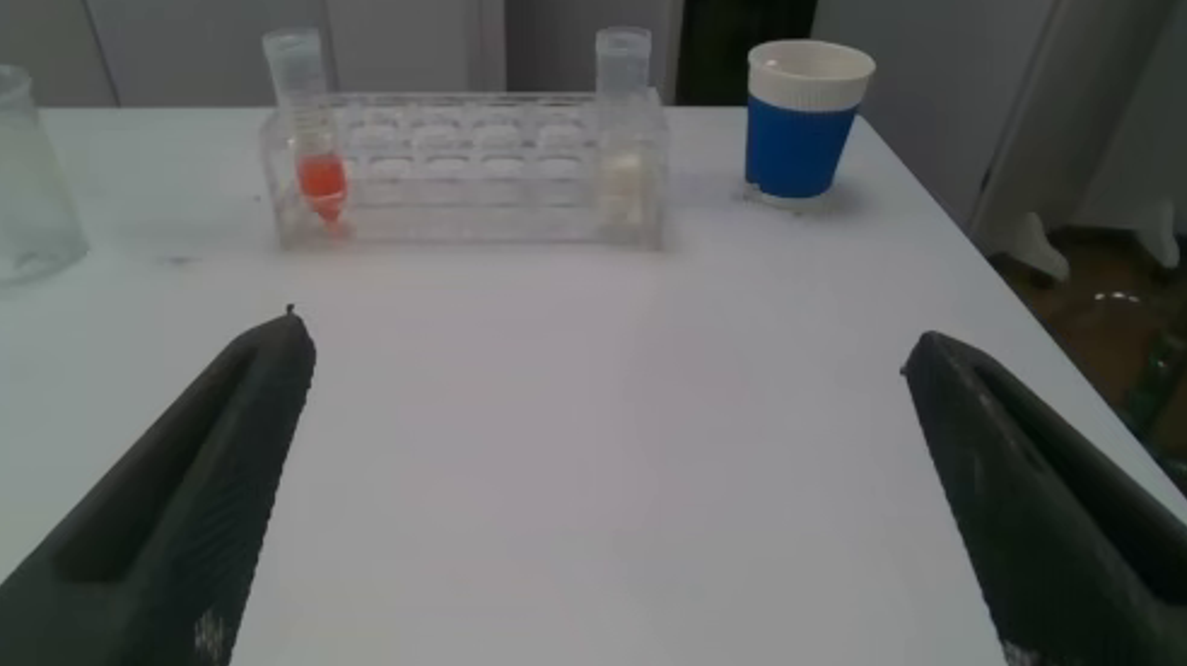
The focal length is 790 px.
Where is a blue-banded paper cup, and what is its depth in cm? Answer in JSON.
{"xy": [809, 76], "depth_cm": 51.0}
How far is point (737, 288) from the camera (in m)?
0.45
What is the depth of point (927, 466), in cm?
34.3
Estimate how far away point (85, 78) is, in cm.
135.7
